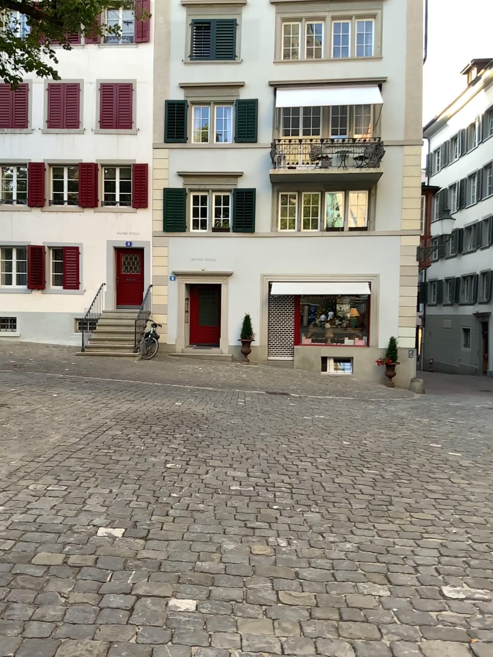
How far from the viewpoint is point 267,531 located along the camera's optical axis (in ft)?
11.0

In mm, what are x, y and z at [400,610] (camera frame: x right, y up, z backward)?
(716, -1338, -2527)

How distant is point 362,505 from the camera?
3979mm

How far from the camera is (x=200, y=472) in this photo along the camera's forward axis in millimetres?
4500

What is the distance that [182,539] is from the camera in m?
3.17

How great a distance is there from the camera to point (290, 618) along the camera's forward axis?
2.37 m

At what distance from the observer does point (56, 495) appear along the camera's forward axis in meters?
3.72

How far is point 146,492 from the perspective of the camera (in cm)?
391

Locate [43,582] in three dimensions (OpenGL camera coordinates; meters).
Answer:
(-0.95, -1.24, -2.59)

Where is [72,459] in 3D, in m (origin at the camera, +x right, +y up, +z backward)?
(-1.43, -1.14, -4.50)

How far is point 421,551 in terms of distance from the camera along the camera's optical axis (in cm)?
321

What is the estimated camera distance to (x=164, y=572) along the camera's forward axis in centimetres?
275

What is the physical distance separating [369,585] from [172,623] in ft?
3.41

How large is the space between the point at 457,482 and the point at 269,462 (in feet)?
5.35
